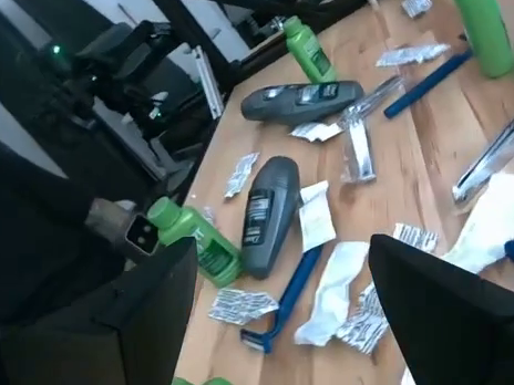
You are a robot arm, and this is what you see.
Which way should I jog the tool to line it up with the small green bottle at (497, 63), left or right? Right.
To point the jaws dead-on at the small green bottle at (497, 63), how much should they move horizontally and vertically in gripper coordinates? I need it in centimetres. Right by 18.3 centimetres, up by 4.8 centimetres.
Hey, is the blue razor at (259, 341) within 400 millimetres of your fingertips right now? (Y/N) Y.
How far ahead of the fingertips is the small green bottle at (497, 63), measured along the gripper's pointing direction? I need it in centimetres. 20.5 centimetres.
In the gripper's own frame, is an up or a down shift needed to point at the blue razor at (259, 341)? Down.
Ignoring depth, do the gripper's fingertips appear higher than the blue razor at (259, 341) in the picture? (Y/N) Y.
